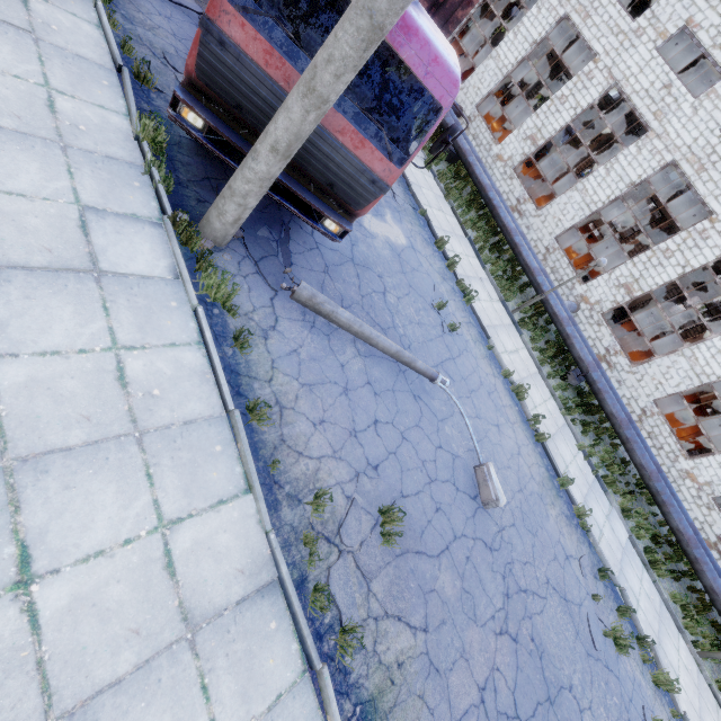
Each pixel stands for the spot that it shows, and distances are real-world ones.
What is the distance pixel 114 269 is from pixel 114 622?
12.1 ft

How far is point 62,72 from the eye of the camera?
5191 mm

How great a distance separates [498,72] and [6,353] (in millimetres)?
24641

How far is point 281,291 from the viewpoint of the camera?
6.20m

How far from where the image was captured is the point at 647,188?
95.1 ft

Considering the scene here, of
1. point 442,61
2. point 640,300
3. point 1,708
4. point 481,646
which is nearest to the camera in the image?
point 1,708

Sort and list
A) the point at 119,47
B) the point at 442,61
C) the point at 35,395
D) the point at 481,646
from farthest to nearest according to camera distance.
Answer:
1. the point at 119,47
2. the point at 481,646
3. the point at 442,61
4. the point at 35,395

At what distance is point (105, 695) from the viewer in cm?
288

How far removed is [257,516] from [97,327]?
2795 mm

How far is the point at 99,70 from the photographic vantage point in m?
5.67

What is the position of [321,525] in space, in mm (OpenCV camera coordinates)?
(-515, 2187, 4777)

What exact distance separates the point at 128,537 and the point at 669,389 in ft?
66.5

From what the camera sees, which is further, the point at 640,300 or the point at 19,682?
the point at 640,300

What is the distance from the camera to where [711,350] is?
49.2 ft

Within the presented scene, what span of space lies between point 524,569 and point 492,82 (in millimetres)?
23243

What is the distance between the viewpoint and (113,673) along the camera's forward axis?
2.96 m

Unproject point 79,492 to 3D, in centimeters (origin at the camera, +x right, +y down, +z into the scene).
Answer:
(-258, 121, 331)

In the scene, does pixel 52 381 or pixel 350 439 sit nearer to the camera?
pixel 52 381

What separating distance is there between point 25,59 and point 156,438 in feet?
18.2

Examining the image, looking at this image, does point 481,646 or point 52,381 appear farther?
point 481,646

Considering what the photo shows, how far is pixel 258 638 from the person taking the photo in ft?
12.3

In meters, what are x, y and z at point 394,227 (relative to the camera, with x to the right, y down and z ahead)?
(1.00, -3.88, 10.47)

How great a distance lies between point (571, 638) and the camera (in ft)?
24.2
